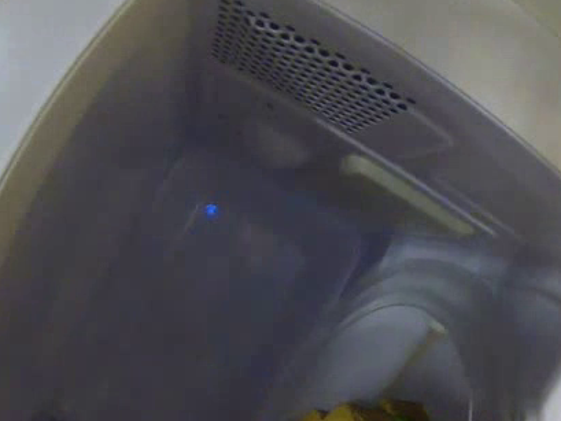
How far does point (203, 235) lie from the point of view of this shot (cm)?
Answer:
Estimated at 31.2cm.
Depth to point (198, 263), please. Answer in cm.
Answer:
Roughly 31.3cm.
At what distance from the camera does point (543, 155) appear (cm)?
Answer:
It's roughly 9.6cm from the lens.
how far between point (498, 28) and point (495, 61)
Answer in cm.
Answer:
I get 1.1cm.
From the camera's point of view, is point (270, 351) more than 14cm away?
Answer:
yes
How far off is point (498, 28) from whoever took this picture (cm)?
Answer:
Roughly 9.3cm from the viewpoint.
